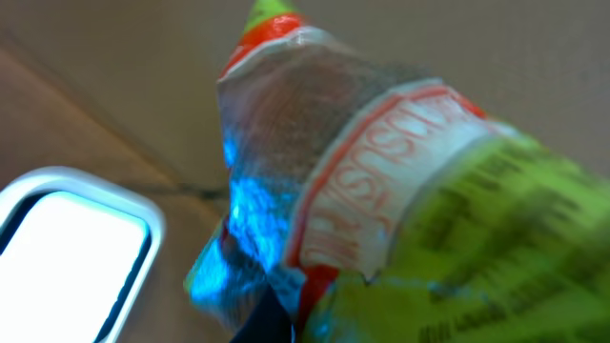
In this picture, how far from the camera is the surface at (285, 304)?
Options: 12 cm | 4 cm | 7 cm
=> 7 cm
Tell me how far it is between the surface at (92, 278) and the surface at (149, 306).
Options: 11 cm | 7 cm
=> 11 cm
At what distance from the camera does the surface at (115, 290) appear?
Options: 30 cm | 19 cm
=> 19 cm
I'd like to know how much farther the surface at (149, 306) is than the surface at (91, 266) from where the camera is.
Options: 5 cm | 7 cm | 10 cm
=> 10 cm
